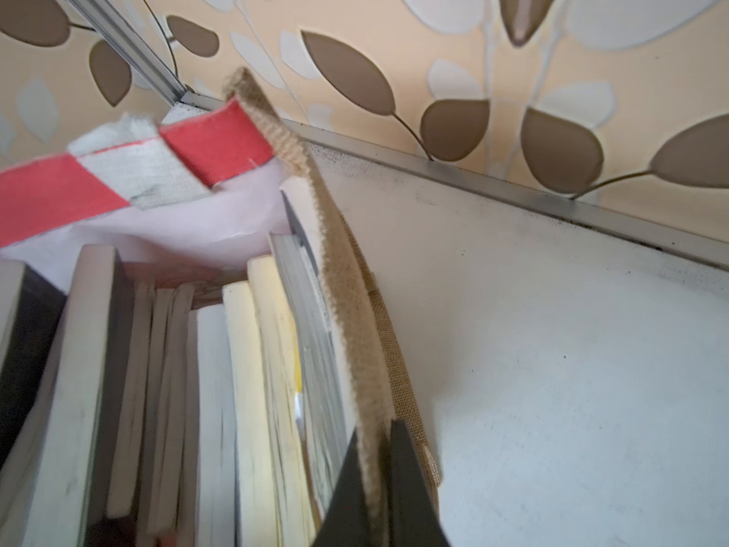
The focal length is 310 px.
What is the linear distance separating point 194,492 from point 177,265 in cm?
11.6

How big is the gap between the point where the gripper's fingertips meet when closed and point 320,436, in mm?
41

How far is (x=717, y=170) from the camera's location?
216 millimetres

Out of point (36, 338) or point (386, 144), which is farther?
point (386, 144)

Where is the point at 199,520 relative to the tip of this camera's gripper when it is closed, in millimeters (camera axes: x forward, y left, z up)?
(46, 78, -55)

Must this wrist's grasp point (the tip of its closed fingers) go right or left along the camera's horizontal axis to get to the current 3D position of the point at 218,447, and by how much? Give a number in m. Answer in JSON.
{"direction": "left", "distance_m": 0.073}

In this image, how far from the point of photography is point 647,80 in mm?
193

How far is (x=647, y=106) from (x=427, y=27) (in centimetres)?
16.9

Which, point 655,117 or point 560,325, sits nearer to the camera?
point 655,117

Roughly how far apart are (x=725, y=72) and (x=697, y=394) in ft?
0.675

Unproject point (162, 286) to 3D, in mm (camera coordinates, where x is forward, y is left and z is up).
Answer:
(200, 129, -8)

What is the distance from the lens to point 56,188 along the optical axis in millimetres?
142

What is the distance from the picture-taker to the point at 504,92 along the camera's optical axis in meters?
0.252

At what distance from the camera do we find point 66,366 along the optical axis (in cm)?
13.8

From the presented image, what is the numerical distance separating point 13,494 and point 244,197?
154 millimetres

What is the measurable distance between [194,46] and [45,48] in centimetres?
22.7

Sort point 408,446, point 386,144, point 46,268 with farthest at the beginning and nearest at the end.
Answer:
point 386,144 > point 46,268 > point 408,446

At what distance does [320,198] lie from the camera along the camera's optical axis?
4.15 inches

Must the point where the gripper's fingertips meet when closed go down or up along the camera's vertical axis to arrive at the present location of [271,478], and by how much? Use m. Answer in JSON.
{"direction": "down", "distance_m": 0.033}

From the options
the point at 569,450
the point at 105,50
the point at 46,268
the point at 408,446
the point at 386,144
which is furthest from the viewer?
the point at 105,50

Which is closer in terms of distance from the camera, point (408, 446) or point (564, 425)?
point (408, 446)

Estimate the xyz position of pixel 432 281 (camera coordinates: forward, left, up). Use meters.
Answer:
(0.315, -0.071, -0.008)

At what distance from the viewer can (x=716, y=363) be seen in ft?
0.741

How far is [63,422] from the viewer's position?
130 millimetres

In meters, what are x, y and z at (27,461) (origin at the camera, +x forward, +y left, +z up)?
(0.139, 0.146, -0.076)

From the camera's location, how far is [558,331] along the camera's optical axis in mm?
265

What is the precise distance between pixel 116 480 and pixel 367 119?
1.206 feet
